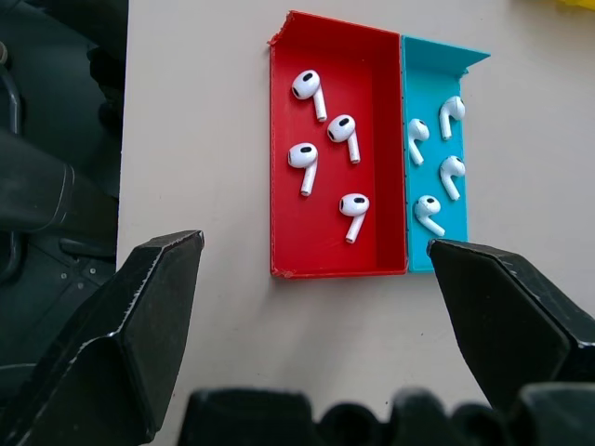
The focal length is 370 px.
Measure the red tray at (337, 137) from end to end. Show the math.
Actual size ≈ 14.9 cm
Endpoints: (337, 20), (338, 275)
Size in pixels = √((338 − 337)² + (275 − 20)²) = 255 px
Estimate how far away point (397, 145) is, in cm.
22.0
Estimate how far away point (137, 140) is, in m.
0.20
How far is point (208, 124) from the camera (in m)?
0.21
